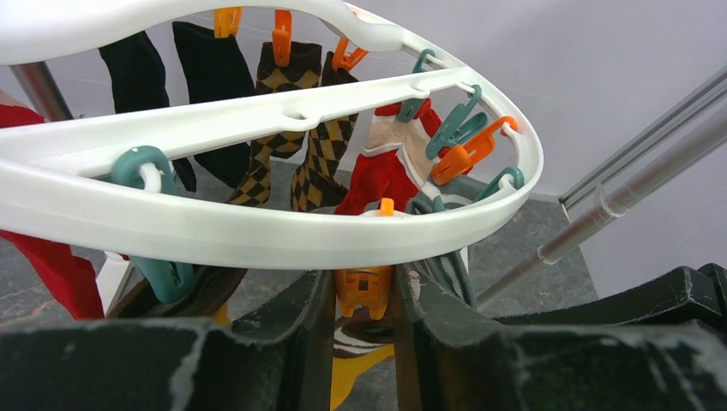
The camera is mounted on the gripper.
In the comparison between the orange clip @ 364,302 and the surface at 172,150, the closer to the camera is the surface at 172,150.
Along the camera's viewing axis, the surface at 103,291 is 483 millimeters out.
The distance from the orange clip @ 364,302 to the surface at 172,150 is 84 millimeters.
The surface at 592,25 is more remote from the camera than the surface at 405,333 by 441 millimeters.
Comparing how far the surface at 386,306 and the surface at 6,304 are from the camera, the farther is the surface at 6,304.
